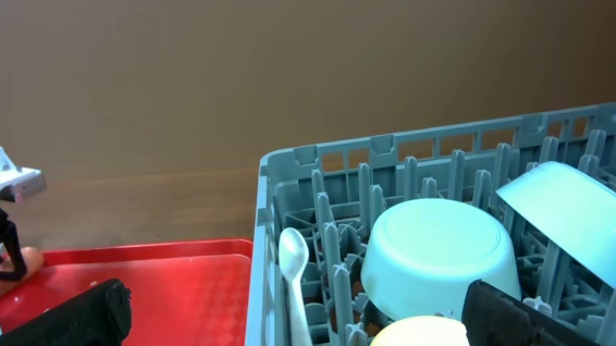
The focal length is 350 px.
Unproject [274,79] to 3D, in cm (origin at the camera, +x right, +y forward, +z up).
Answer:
(-5.5, 58.3, 15.5)

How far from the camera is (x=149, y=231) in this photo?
493 millimetres

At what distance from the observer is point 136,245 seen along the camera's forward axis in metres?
0.45

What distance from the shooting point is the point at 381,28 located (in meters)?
0.54

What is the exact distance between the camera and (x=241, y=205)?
531mm

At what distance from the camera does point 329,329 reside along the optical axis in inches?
11.46

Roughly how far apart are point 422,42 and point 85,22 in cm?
54.4

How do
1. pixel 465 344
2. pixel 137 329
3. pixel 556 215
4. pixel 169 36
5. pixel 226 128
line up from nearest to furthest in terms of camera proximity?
pixel 465 344, pixel 556 215, pixel 137 329, pixel 169 36, pixel 226 128

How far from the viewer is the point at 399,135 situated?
43.1 centimetres

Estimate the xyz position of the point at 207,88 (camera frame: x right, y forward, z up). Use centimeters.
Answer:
(-17.2, 59.4, 14.4)

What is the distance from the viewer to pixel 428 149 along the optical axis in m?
0.45

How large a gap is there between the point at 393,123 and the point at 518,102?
20.2 cm

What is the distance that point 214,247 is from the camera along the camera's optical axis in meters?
0.42

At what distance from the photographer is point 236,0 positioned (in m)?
0.53

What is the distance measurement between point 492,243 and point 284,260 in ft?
0.56

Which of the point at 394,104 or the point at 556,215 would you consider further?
the point at 394,104

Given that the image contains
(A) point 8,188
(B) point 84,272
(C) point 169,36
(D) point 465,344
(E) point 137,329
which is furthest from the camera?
(C) point 169,36

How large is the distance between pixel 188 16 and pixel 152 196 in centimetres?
30.1

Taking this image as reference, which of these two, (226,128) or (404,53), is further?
(226,128)

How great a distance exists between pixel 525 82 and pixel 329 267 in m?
0.47

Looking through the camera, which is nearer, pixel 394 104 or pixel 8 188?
pixel 8 188

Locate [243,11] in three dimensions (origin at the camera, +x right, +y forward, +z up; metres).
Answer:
(-0.101, 0.540, 0.251)

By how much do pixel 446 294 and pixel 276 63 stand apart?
0.45 m
